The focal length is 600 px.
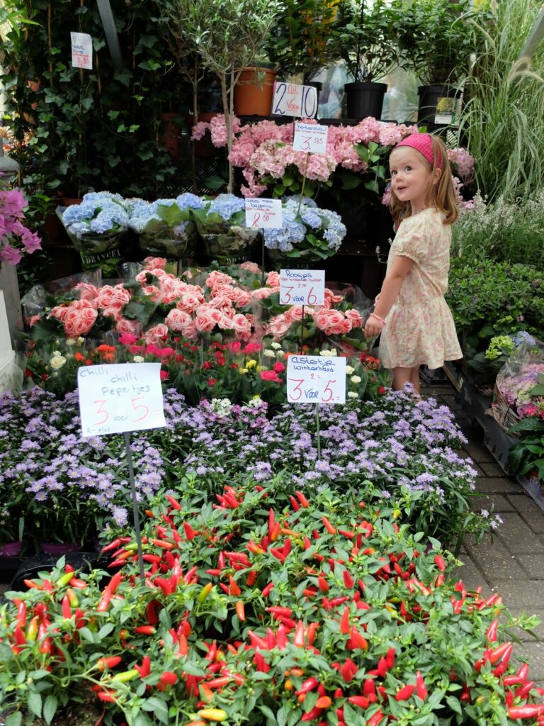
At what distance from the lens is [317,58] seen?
4.51 m

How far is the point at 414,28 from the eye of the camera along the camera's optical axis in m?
4.57

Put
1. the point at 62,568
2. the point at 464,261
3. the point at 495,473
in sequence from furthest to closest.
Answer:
1. the point at 464,261
2. the point at 495,473
3. the point at 62,568

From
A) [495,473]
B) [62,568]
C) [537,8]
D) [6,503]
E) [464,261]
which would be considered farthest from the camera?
[537,8]

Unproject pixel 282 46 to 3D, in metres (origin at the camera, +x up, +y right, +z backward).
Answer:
(2.31, 0.08, -4.38)

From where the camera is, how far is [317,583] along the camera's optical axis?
140 centimetres

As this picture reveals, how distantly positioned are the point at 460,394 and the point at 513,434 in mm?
737

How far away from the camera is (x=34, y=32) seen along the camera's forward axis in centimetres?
402

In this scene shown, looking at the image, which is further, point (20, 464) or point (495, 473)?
point (495, 473)

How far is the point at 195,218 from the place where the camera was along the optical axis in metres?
3.51

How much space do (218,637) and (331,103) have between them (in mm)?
4828

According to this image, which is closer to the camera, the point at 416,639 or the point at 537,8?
the point at 416,639

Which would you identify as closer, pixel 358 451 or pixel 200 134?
pixel 358 451

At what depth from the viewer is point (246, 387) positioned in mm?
2512

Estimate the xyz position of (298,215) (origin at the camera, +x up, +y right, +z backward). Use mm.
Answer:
(876, 158, -3572)

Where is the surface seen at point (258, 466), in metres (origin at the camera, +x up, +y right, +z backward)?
(-0.33, -0.04, -1.90)

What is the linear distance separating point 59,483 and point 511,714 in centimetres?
134

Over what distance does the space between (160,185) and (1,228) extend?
8.76 feet

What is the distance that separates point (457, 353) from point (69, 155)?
2.99 meters

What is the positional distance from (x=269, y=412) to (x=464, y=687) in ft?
4.76

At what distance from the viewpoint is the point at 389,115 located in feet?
18.0

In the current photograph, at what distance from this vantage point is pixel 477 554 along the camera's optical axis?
2389 millimetres

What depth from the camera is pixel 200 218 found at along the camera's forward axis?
3.48 meters
